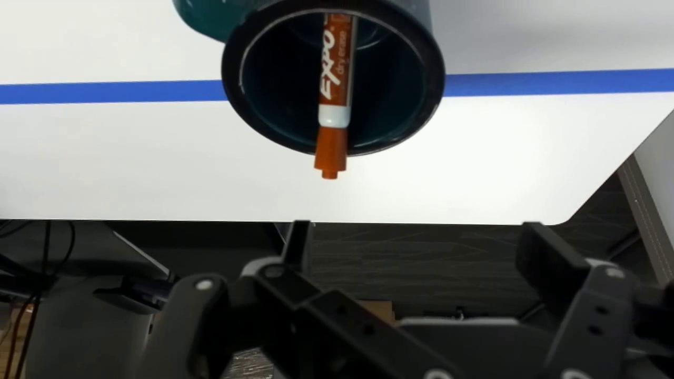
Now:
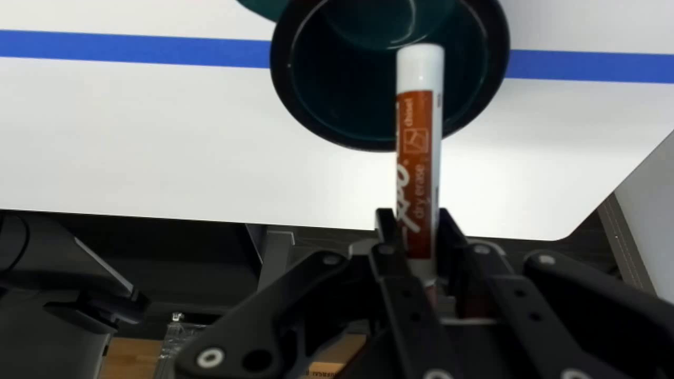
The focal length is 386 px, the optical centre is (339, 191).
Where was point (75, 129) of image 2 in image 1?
[113, 155]
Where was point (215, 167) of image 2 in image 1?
[236, 178]
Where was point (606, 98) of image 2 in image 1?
[585, 106]
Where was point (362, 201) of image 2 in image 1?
[371, 199]
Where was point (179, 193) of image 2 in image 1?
[207, 200]
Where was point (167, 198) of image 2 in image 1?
[197, 204]
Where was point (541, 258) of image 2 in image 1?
on the gripper
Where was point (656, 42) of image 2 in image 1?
[625, 60]
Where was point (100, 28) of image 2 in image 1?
[130, 78]
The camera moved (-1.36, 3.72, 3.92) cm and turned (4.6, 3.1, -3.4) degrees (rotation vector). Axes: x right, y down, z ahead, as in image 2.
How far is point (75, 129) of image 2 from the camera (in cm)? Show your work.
In image 1: (113, 155)
Lens distortion: small
Without the rotation = (113, 155) rotated by (-4.6, -3.1, 3.4) degrees = (87, 171)
Disparity in y = 171 - 129 = 42 px
Pixels from centre = 171 - 191 = -20 px
Depth = (focal length × move down - pixels from centre × move ahead) / disparity = (386 × 3.72 - (-20) × 3.92) / 42 = (1435.92 - (-78.4)) / 42 = 1514.32 / 42 = 36.1 cm
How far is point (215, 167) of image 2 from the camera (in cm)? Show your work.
In image 1: (236, 178)
Lens distortion: small
Without the rotation = (236, 178) rotated by (-4.6, -3.1, 3.4) degrees = (213, 202)
Disparity in y = 202 - 167 = 35 px
Pixels from centre = 202 - 191 = 11 px
Depth = (focal length × move down - pixels from centre × move ahead) / disparity = (386 × 3.72 - 11 × 3.92) / 35 = (1435.92 - 43.12) / 35 = 1392.8 / 35 = 39.8 cm
